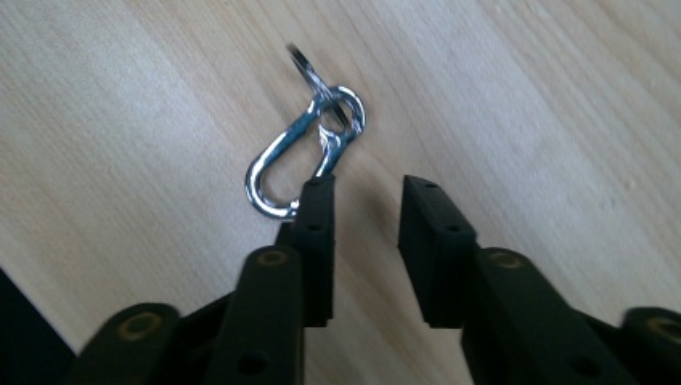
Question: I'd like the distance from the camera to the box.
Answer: I don't see any box in this image.

